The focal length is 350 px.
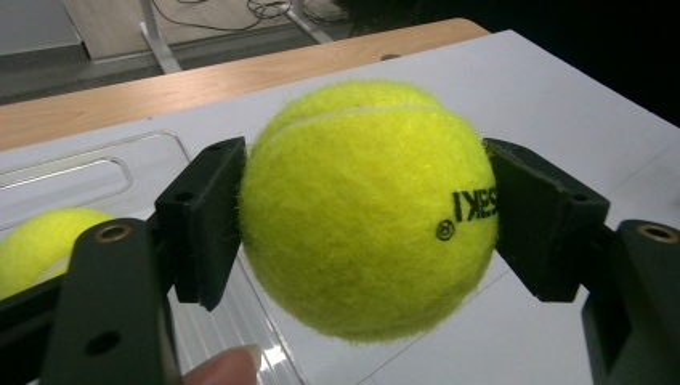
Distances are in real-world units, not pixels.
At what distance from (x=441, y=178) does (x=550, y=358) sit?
237 millimetres

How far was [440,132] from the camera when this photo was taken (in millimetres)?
81

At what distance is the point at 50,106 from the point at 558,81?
2.155ft

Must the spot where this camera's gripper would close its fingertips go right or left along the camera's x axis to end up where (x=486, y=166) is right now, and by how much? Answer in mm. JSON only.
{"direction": "right", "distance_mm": 33}

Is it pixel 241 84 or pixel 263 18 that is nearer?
pixel 241 84

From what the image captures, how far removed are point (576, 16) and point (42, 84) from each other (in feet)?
6.31

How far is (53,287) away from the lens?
0.224 feet

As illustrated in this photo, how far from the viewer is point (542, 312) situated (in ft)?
0.87

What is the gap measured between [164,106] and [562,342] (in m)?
0.43

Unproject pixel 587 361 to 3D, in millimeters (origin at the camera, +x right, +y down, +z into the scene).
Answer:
(175, 120, 244)

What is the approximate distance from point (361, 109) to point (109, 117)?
1.252 feet

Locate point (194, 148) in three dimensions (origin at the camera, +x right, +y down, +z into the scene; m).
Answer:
(-0.135, -0.041, 0.323)

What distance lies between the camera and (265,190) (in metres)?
0.08

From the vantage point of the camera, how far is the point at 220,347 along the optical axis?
0.21 meters

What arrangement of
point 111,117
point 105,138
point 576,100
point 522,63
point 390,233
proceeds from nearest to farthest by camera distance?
point 390,233
point 105,138
point 111,117
point 576,100
point 522,63

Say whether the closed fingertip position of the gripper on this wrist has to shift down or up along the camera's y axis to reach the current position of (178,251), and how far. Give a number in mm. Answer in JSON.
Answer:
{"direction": "down", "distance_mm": 18}

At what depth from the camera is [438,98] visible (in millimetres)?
436

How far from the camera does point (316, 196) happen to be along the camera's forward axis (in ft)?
0.25

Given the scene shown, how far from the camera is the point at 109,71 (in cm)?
149.6

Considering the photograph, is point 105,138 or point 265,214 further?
point 105,138

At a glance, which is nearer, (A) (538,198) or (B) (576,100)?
(A) (538,198)

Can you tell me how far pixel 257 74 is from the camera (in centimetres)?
45.3

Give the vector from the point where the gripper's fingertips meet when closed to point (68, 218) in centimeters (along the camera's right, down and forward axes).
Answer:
(-14.8, 1.8, 7.4)

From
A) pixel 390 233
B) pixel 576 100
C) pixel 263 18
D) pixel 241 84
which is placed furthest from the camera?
pixel 263 18

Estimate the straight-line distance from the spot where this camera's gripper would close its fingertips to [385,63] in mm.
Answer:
411

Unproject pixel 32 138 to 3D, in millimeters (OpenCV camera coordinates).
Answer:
(-296, -52, 333)
